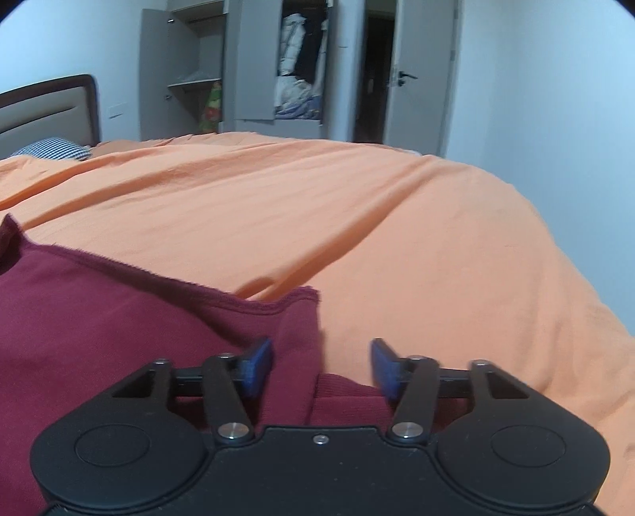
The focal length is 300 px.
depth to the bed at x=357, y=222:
29.8 cm
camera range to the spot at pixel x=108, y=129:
190.6 cm
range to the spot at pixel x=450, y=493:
4.2 cm
